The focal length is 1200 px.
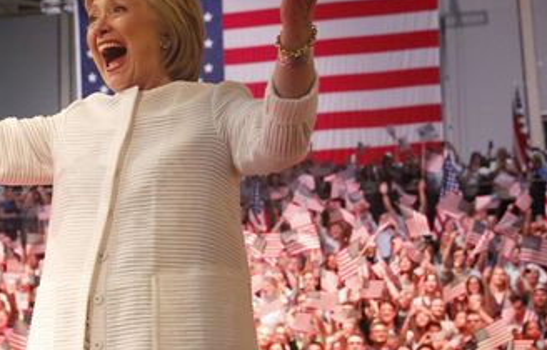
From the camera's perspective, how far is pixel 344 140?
606 inches

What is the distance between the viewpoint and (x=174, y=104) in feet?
5.71

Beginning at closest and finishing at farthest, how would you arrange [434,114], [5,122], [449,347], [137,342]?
[137,342] < [5,122] < [449,347] < [434,114]

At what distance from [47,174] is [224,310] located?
0.43 m

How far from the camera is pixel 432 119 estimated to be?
601 inches

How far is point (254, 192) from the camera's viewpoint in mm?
13430

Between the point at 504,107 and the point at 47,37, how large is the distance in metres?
9.13

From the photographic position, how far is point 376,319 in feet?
30.1

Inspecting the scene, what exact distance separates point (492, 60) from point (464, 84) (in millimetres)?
693

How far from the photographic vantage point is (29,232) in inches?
514

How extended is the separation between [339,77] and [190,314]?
45.9ft

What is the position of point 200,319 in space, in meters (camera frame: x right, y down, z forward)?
(-0.09, 0.19, 1.55)

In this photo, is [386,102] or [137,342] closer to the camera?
[137,342]

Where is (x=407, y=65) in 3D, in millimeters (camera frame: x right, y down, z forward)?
(1695, -1384, 15496)

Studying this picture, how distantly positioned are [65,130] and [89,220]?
21 centimetres

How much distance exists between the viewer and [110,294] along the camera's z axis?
1.57 meters

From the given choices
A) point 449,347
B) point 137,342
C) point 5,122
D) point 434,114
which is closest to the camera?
point 137,342

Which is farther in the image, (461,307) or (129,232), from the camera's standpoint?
(461,307)

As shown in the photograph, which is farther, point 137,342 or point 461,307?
point 461,307

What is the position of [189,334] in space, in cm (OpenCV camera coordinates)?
(-11, 21, 154)

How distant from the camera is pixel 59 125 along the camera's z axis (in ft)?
5.99

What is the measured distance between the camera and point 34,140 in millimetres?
1843

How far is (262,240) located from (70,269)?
9.02 metres
